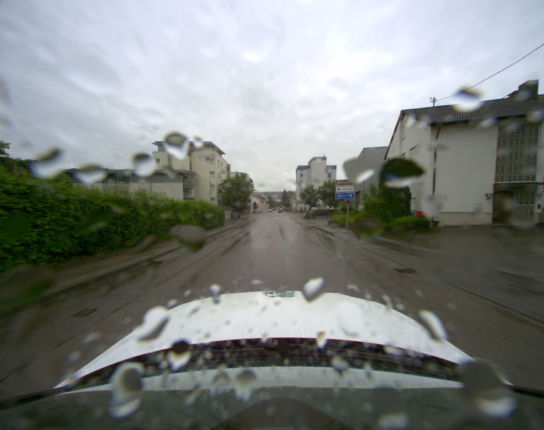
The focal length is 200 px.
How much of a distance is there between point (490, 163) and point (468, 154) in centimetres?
139

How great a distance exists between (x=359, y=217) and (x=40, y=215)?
18.8 meters

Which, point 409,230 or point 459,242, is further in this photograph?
point 409,230

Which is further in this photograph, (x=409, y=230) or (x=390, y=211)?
(x=390, y=211)

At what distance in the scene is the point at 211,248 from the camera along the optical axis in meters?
9.09

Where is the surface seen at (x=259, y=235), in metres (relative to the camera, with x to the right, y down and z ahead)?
(-1.14, 1.47, 14.23)

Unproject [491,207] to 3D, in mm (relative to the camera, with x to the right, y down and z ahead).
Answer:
(13918, -416, 13109)

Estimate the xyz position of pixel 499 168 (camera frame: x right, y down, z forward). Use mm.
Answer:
(14212, -2838, 12948)

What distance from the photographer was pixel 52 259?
220 inches

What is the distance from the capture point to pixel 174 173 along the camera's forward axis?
115 ft

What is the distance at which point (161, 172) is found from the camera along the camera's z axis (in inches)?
1356

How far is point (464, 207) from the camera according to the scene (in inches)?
532

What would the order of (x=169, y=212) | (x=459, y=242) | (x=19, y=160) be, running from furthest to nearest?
(x=19, y=160), (x=169, y=212), (x=459, y=242)

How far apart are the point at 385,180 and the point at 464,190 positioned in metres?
4.68

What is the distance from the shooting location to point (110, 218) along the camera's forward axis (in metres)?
7.40

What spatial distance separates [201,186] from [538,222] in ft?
146

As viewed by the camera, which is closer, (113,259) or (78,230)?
(78,230)

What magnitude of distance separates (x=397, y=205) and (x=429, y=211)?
2.02 metres

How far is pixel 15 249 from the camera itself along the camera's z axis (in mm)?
4671

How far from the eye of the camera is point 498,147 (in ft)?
42.3

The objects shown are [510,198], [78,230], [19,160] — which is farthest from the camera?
[19,160]

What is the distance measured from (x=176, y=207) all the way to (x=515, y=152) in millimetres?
21260

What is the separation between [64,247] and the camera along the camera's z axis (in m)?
5.82
